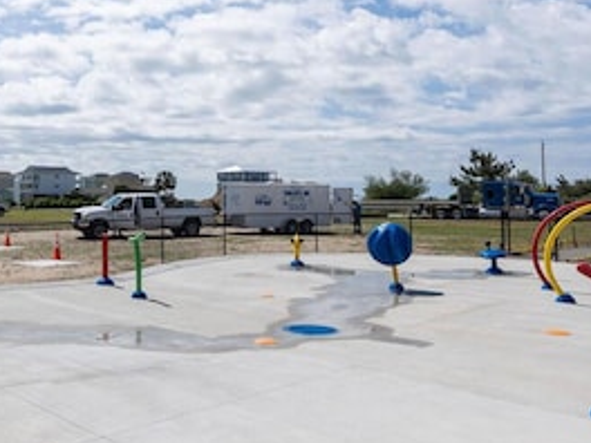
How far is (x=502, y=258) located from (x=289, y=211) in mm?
15780

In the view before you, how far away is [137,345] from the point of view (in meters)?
8.04

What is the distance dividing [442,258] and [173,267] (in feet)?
26.8

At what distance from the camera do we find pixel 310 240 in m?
30.5

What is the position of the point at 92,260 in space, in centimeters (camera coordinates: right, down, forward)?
(-599, 121, 1933)

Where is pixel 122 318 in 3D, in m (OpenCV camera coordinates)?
(-2.54, 1.44, 9.66)

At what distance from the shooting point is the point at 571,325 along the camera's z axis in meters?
10.6

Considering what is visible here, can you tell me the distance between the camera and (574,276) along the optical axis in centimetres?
1642

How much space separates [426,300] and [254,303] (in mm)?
2972

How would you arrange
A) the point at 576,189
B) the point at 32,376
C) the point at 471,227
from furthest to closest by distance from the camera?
the point at 576,189, the point at 471,227, the point at 32,376

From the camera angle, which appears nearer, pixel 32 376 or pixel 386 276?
pixel 32 376

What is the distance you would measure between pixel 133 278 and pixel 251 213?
20845mm

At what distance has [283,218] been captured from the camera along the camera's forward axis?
34.9 m

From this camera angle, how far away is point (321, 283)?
47.8 ft

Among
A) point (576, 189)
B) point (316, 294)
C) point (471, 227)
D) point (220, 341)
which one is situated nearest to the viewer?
point (220, 341)

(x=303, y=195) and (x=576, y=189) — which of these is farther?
(x=576, y=189)

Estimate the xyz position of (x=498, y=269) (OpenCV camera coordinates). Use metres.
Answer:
(4.49, 1.05, 17.44)

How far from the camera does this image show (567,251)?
24.5 meters

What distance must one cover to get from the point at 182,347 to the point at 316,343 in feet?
5.47

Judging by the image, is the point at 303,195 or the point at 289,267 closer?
the point at 289,267

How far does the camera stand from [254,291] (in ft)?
42.4

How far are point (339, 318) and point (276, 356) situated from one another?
9.25 ft

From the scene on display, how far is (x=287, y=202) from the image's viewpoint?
3500 centimetres
